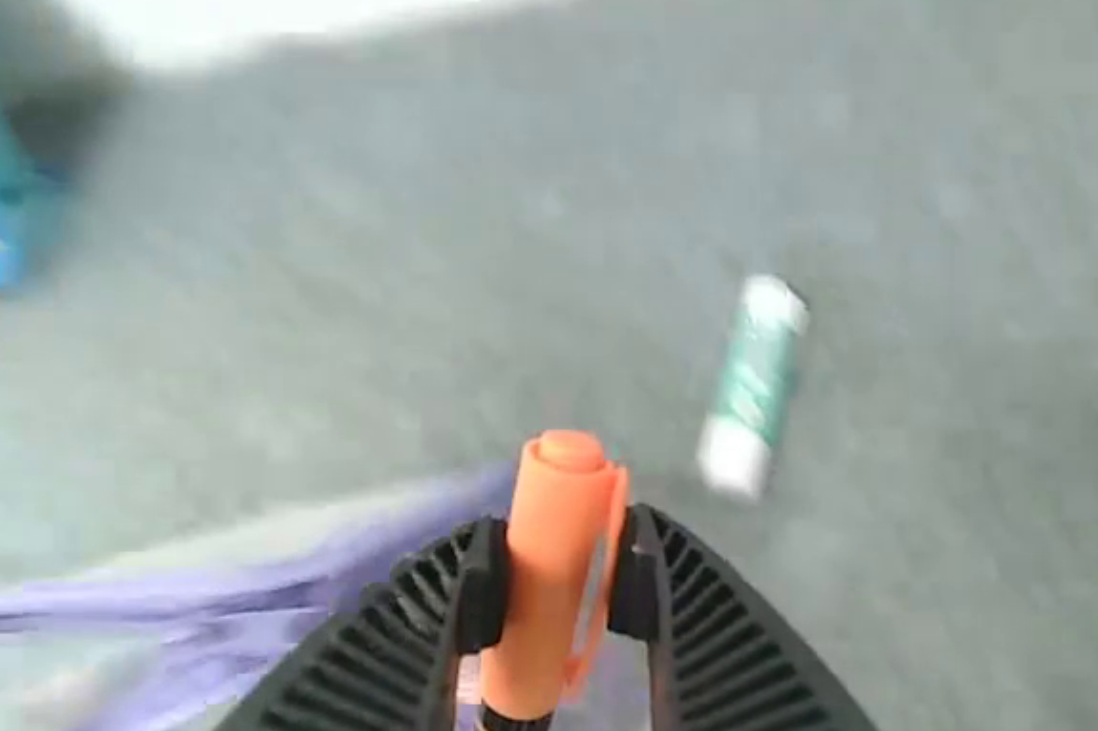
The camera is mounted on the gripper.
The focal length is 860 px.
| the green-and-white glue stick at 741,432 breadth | 1.1in |
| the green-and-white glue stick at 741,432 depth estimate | 13.7in |
